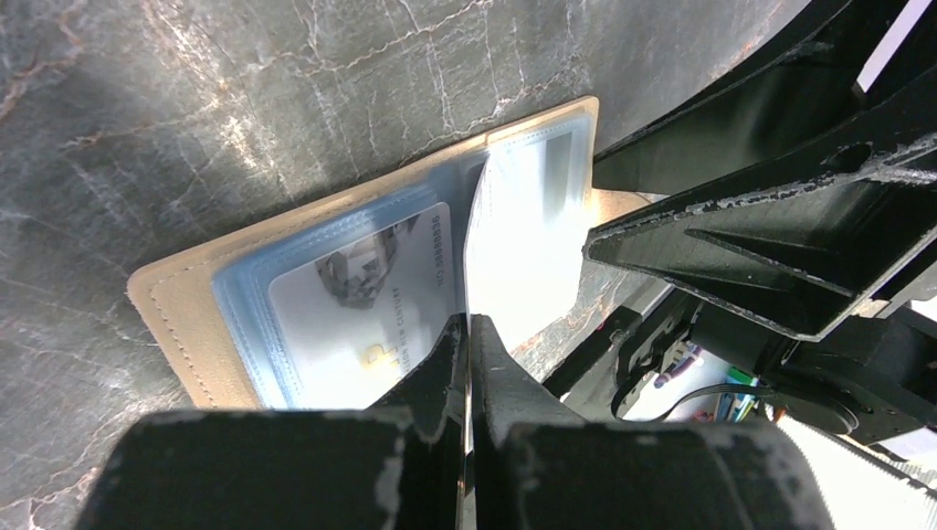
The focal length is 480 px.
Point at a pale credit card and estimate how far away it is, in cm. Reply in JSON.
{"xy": [362, 304], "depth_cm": 14.3}
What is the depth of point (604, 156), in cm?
19.0
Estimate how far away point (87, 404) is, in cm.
10.3
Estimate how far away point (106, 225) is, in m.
0.09
